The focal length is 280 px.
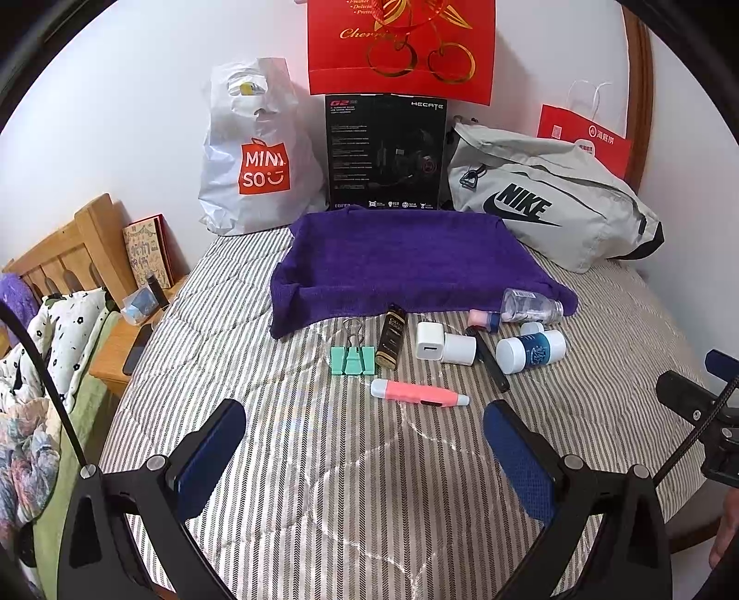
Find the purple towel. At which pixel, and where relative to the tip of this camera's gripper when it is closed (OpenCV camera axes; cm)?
(407,259), offset (5.9, -12.2, 26.4)

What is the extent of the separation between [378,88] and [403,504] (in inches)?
21.43

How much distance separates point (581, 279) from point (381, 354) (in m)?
0.384

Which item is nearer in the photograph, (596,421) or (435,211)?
(596,421)

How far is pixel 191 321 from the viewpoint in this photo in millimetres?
323

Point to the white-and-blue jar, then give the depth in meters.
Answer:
(531, 352), 0.240 meters

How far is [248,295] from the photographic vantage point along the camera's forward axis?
356 millimetres

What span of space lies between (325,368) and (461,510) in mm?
180

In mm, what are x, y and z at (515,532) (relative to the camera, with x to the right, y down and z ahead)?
(115, 163, 149)

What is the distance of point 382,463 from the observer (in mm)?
204

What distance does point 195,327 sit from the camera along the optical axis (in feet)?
1.035

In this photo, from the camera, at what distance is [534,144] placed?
35.0 centimetres

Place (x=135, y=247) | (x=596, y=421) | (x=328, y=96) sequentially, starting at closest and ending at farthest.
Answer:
(x=596, y=421), (x=328, y=96), (x=135, y=247)

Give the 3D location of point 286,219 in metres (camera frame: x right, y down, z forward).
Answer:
(-0.141, -0.182, 0.470)

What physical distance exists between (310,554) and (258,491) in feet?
0.213

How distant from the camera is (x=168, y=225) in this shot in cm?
60.9

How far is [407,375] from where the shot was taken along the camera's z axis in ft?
0.872

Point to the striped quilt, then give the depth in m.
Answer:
(324, 462), 0.205 m

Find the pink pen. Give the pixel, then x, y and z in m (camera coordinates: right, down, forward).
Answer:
(418, 393), at (0.046, 0.064, 0.238)

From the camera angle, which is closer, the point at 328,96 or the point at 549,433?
the point at 549,433

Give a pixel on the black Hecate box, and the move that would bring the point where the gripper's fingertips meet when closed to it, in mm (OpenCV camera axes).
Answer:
(386, 153), offset (37, -329, 304)

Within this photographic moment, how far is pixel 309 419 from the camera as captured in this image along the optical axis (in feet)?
0.759

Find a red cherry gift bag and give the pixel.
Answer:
[400,46]
